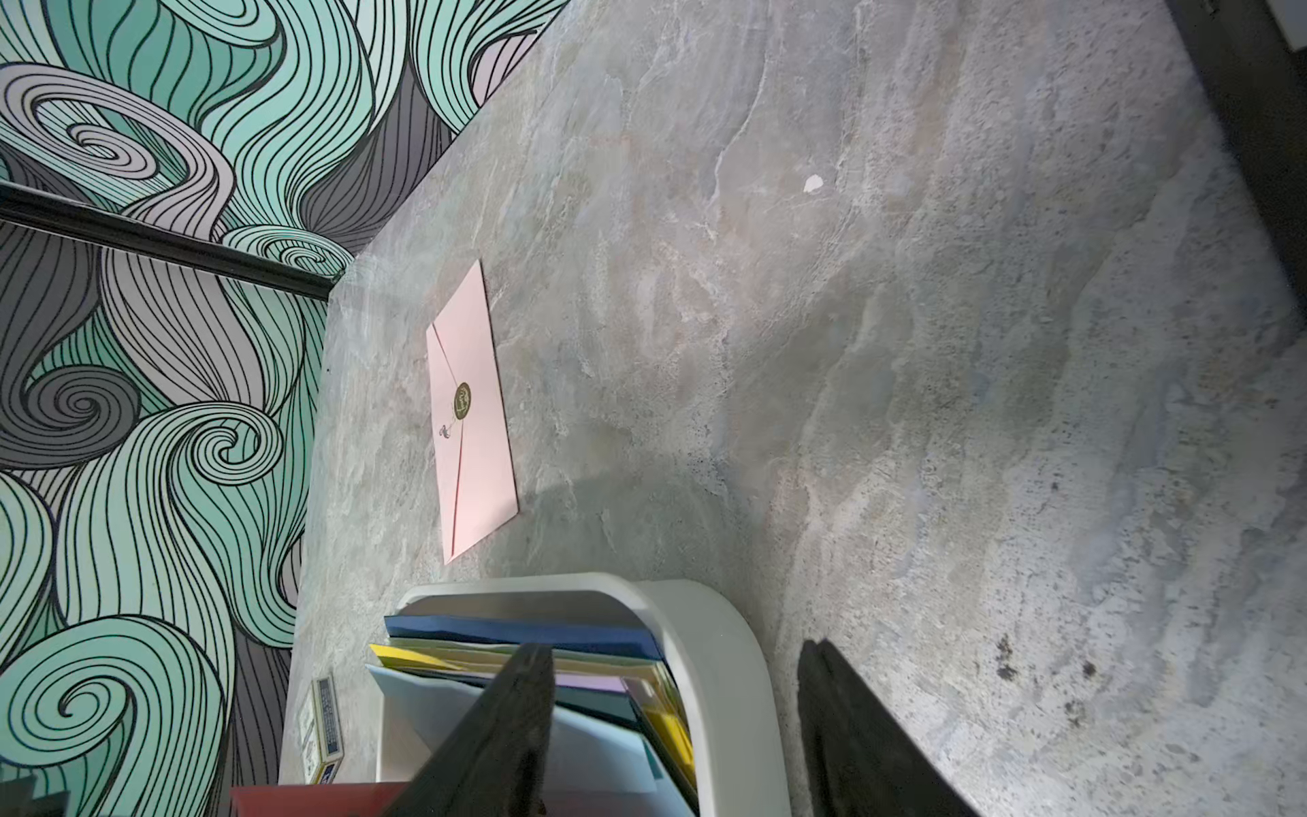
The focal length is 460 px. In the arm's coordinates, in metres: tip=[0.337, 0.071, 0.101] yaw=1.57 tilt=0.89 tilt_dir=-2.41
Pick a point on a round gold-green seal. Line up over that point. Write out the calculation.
Round gold-green seal: pixel (460, 393)
Spot straight below the gripper: (842, 584)
Error right in the picture: about -0.316 m
Error up in the picture: about 0.104 m
Picture right, in the arm's axes = (cos(yaw), sin(yaw)) = (cos(1.57), sin(1.57)) = (0.001, 1.000)
Picture up, in the arm's axes = (-sin(yaw), cos(yaw)) = (-1.000, 0.001)
Move = error right * picture right + error up * picture up = -0.316 * (0.001, 1.000) + 0.104 * (-1.000, 0.001) = (-0.104, -0.316) m
Target = tip + move = (0.337, 0.071) + (-0.104, -0.316) = (0.233, -0.245) m
Distance to move = sqrt((-0.104)^2 + (-0.316)^2) = 0.333 m
Already lined up (within 0.02 m)? 0.333 >= 0.02, so no
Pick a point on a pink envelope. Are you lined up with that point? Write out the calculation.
Pink envelope: pixel (474, 461)
Spot straight below the gripper: (842, 584)
Error right in the picture: about -0.280 m
Error up in the picture: about 0.049 m
Picture right, in the arm's axes = (cos(yaw), sin(yaw)) = (cos(1.57), sin(1.57)) = (0.001, 1.000)
Picture up, in the arm's axes = (-sin(yaw), cos(yaw)) = (-1.000, 0.001)
Move = error right * picture right + error up * picture up = -0.280 * (0.001, 1.000) + 0.049 * (-1.000, 0.001) = (-0.049, -0.280) m
Target = tip + move = (0.337, 0.071) + (-0.049, -0.280) = (0.288, -0.209) m
Distance to move = sqrt((-0.049)^2 + (-0.280)^2) = 0.284 m
Lined up (within 0.02 m)? 0.284 >= 0.02, so no
